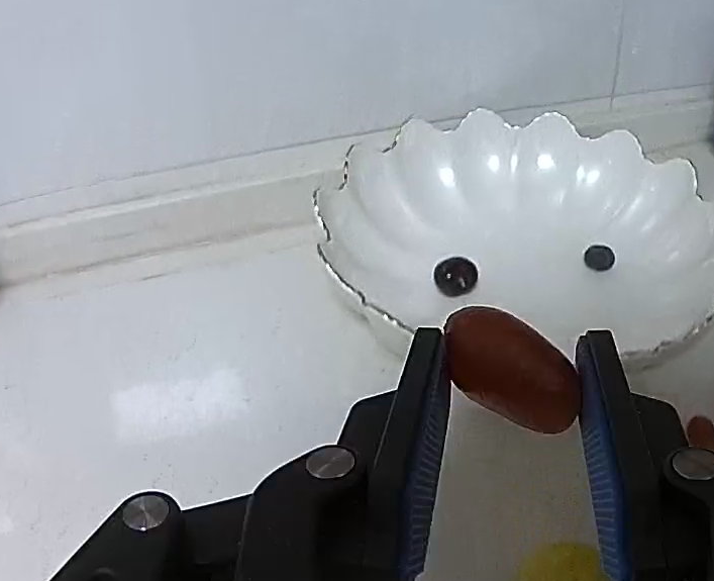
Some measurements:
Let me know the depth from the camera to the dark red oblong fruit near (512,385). 4.5 inches.
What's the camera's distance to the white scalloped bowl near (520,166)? Roughly 19.4 inches.
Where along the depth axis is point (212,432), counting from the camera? 14.2 inches, roughly.
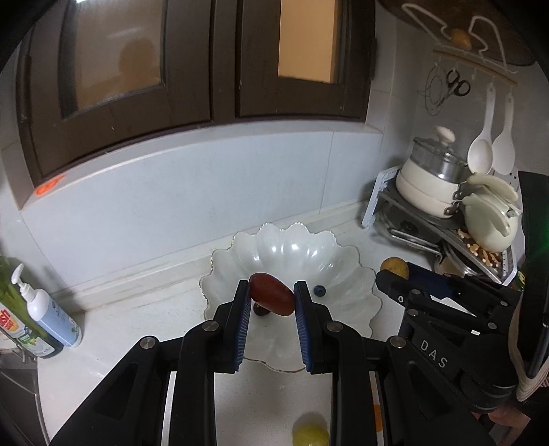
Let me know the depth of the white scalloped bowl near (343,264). 15.0 inches.
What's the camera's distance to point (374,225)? Roughly 21.9 inches.
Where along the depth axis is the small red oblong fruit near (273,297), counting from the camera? 4.5 inches, roughly.
